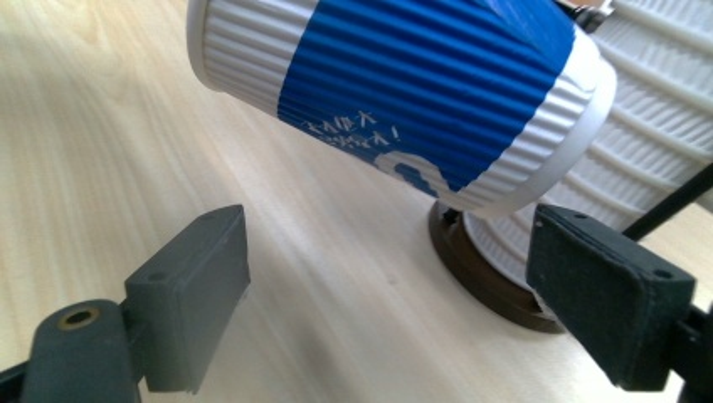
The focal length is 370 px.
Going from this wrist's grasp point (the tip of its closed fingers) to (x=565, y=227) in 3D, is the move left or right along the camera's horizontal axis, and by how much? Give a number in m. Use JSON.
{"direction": "right", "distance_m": 0.041}

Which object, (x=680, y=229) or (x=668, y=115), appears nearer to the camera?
(x=668, y=115)

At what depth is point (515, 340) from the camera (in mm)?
176

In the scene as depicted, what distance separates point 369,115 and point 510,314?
143 mm

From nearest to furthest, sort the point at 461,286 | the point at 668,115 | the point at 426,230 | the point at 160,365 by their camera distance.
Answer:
the point at 160,365, the point at 668,115, the point at 461,286, the point at 426,230

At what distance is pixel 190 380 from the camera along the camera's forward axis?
0.227 ft

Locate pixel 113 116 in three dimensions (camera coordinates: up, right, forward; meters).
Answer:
(0.046, -0.132, 0.199)

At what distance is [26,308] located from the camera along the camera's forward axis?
0.385 ft

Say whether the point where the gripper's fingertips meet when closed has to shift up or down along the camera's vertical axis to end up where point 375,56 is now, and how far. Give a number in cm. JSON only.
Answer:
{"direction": "up", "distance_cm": 3.7}

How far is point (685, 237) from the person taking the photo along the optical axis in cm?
33.5

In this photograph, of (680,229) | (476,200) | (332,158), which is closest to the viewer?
(476,200)

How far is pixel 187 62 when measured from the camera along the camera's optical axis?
26.8cm

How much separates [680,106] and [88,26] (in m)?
0.345

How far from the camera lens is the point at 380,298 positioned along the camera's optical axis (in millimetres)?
167

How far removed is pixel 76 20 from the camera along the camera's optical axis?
26.0 cm

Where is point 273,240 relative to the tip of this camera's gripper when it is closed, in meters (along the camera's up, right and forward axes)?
(-0.012, -0.047, 0.059)

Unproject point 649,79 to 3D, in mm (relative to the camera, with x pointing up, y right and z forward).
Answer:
(43, 105, 129)

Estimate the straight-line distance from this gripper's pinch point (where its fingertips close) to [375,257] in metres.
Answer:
0.076

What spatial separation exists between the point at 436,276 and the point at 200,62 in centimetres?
14.7

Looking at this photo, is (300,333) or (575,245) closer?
(575,245)

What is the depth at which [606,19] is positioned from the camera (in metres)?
0.150

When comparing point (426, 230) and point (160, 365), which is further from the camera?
point (426, 230)

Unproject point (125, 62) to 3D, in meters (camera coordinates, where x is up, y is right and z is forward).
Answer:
(0.092, -0.153, 0.241)

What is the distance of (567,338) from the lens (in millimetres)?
189

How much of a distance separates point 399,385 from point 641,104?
5.43 inches

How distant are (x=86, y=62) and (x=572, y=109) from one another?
0.269 m
